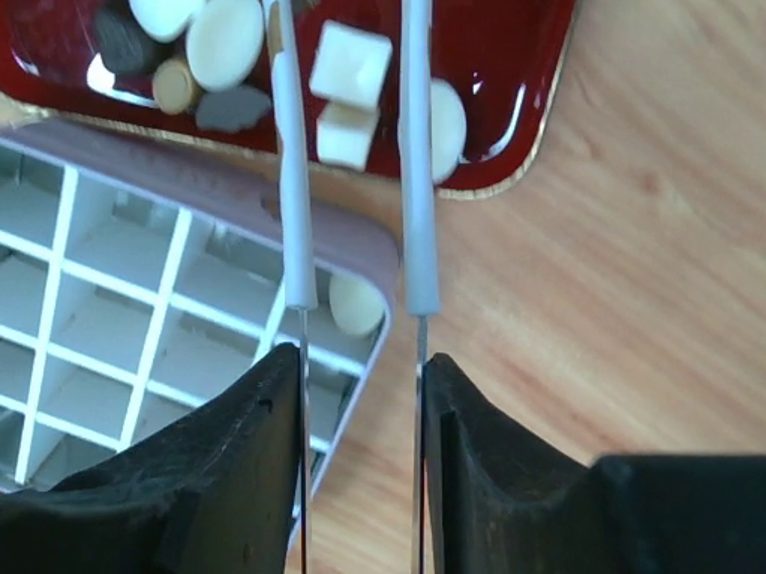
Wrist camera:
Would you need to subtract from the grey gridded tin located at <134, 168>'s x-coordinate to reach the centre's x?
No
To move the glossy red tray located at <508, 17> toward the middle of the image, do I slide it left or right?
Left
